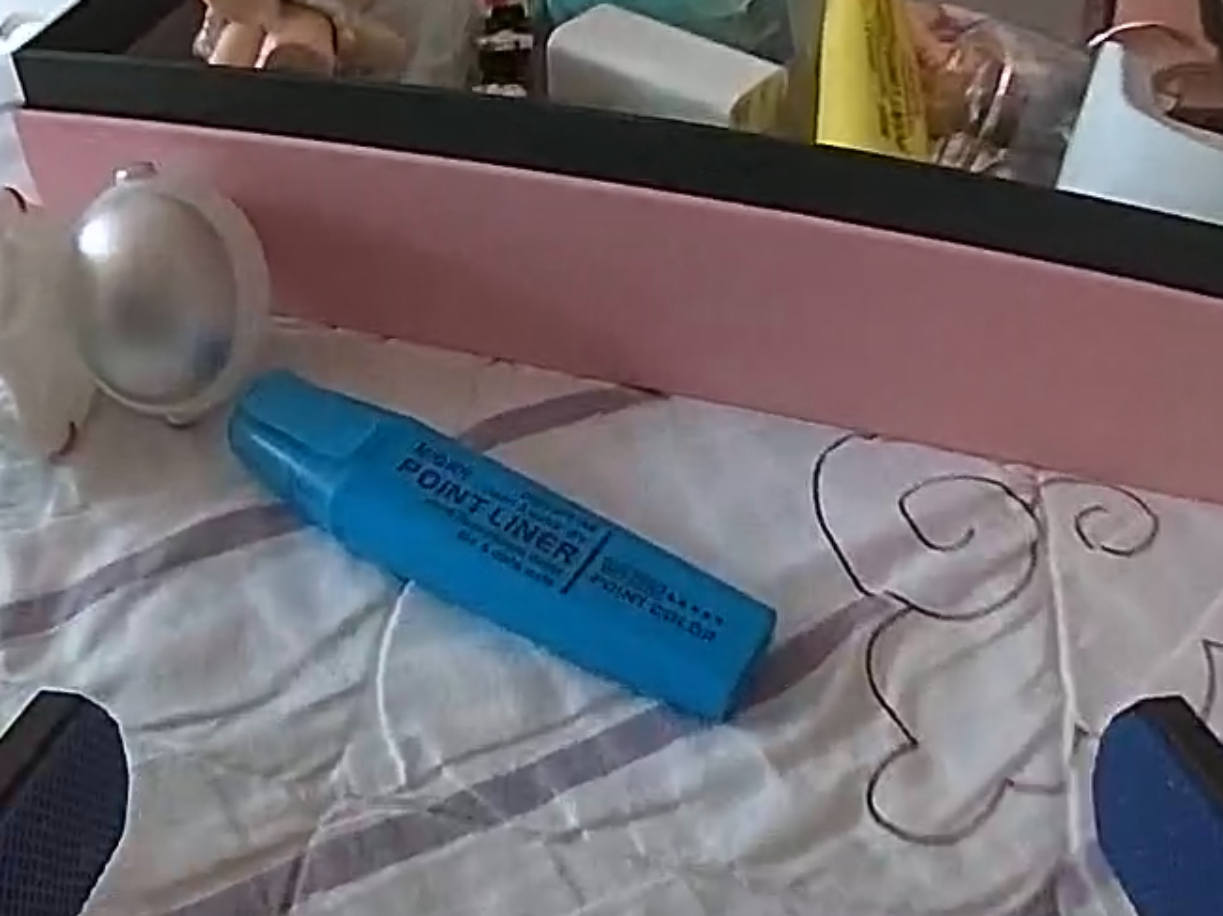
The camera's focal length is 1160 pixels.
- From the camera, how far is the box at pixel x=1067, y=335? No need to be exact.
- 19 centimetres.
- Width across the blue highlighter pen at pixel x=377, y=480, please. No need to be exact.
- 2 centimetres.
